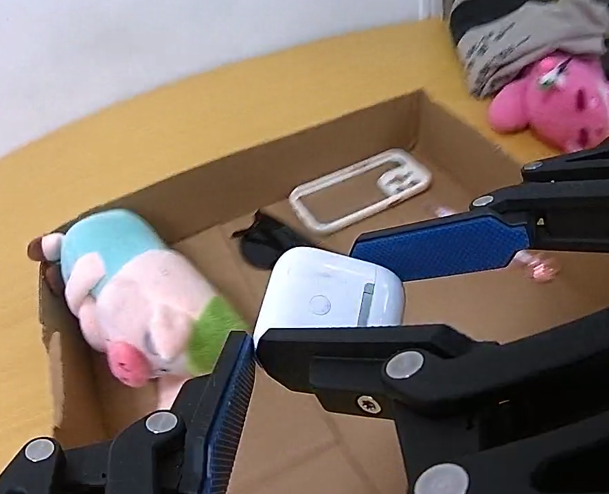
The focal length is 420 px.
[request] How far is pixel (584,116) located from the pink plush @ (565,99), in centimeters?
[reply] 3.4 centimetres
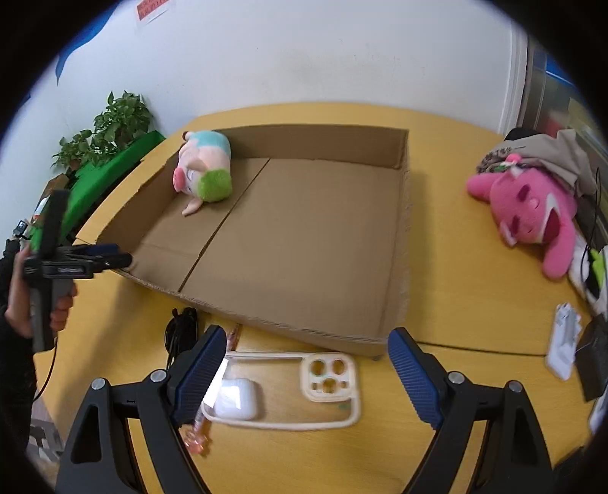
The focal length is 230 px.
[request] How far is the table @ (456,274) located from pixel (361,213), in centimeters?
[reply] 15.7 centimetres
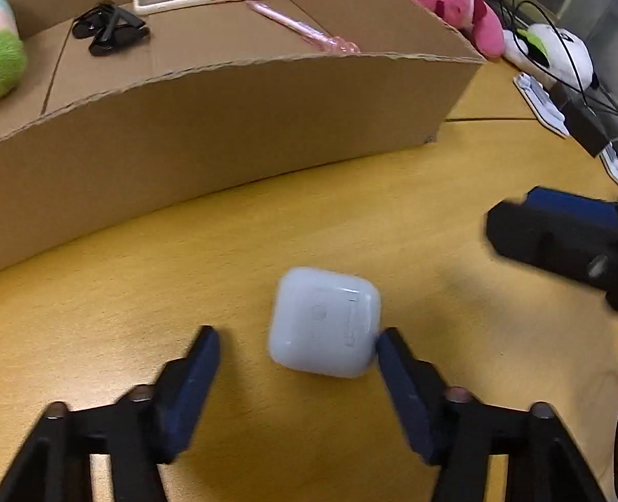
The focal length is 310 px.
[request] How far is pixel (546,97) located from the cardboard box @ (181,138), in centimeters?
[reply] 46.5 centimetres
